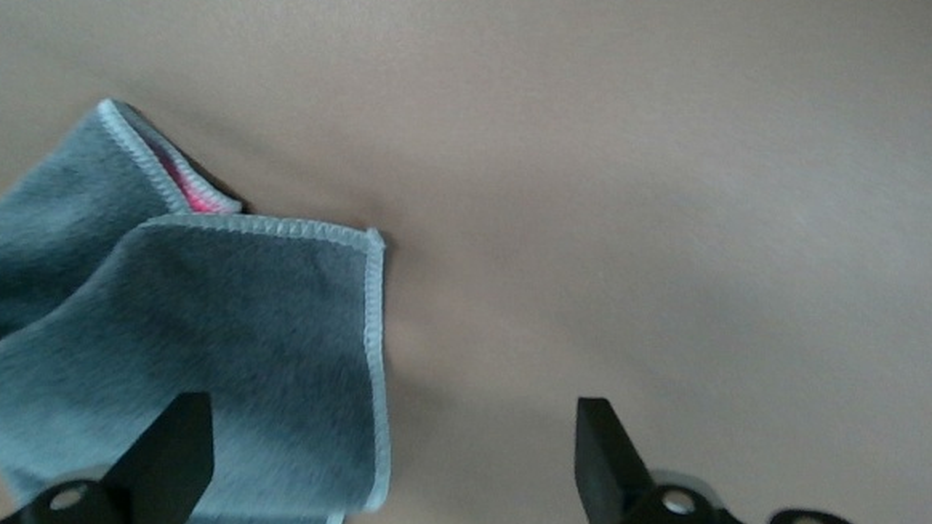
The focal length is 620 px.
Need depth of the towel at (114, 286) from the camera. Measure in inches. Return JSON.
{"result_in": 7.2}

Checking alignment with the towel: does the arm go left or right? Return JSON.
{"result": "left"}

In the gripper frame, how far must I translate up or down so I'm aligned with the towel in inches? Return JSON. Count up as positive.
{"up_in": 1.1}

